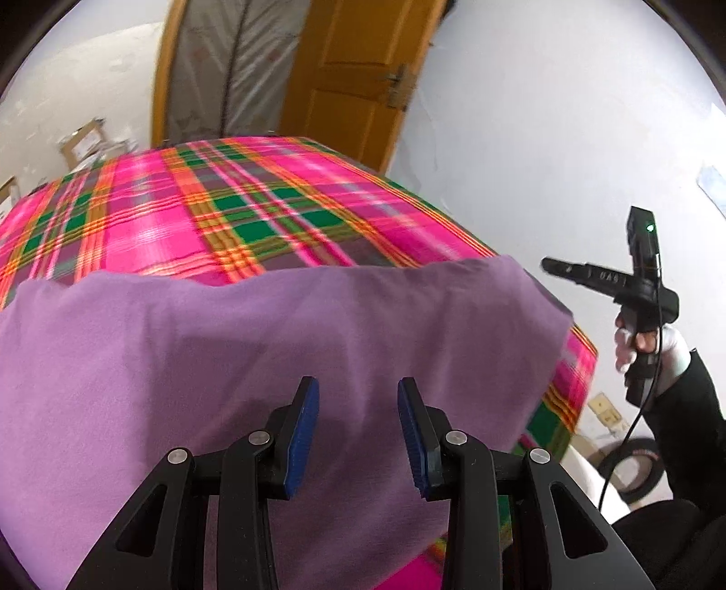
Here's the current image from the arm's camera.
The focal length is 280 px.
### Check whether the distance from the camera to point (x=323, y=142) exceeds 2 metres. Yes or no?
no

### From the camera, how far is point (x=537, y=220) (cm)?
77.7 centimetres

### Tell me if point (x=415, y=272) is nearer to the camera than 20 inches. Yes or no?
yes

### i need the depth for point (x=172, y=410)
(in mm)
103 millimetres

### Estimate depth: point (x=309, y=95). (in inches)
45.2 inches

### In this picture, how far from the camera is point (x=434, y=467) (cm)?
6.9 centimetres

